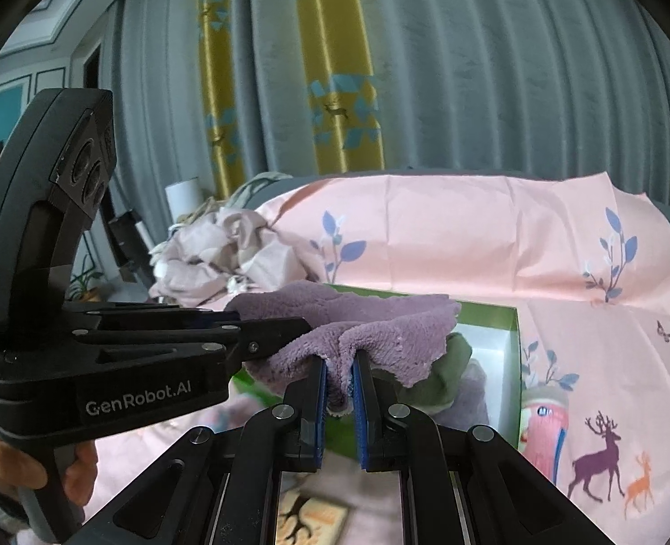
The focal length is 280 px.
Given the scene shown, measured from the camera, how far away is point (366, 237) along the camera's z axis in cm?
52.8

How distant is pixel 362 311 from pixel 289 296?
0.040 meters

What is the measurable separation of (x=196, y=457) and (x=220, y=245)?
51.6cm

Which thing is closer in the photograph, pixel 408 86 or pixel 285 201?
pixel 285 201

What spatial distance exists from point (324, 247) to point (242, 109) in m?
0.715

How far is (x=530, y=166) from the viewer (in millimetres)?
733

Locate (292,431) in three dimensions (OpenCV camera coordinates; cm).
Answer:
(-1.3, 4.8, 7.2)

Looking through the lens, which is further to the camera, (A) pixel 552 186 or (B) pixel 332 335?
(A) pixel 552 186

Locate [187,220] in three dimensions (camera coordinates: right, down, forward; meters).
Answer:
(-0.417, -0.152, 0.697)

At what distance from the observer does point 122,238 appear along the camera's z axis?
0.997 metres

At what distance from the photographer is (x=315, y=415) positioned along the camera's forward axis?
0.076m

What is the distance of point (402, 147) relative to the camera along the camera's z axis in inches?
34.12

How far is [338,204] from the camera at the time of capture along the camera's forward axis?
556 millimetres

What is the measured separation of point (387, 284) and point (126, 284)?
2.358 metres

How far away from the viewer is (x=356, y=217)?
537mm

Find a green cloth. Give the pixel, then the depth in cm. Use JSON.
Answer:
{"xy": [447, 374], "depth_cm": 19.8}

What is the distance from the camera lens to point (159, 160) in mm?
1151

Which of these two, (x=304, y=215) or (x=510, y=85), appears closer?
(x=304, y=215)
